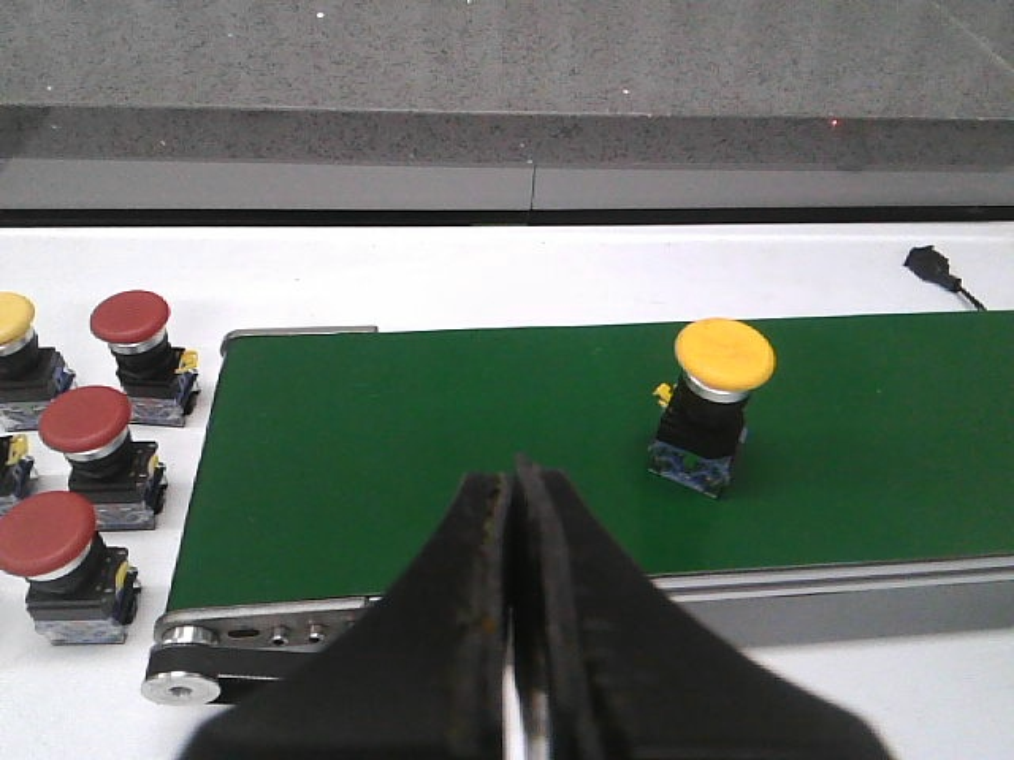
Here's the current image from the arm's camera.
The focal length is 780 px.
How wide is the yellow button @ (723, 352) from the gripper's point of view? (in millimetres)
Looks like 37mm.
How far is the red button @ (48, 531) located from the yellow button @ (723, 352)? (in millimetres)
I'd say 277mm.
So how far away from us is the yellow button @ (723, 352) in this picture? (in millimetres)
The yellow button @ (723, 352) sits about 307mm away.
